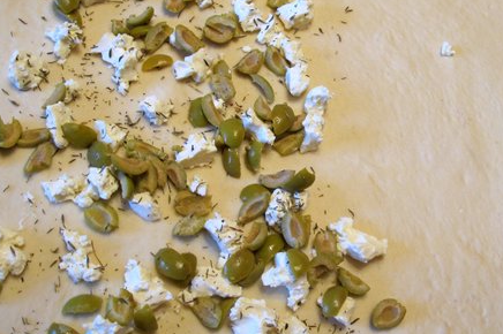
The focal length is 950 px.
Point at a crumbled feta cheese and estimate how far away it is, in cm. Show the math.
Pixel: (314, 118)
Endpoints: (308, 151), (320, 86)
Size in the image = sqrt((320 - 308)**2 + (151 - 86)**2) = 66 px
Real size ~ 3.9 cm
Distance from the camera = focal length * real size / size in the image = 950 * 3.9 / 66 = 56.1 cm
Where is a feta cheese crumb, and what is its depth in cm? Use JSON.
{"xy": [0, 252], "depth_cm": 50.3}
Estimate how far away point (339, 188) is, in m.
0.560
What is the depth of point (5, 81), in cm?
55.5
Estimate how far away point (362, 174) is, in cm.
56.7
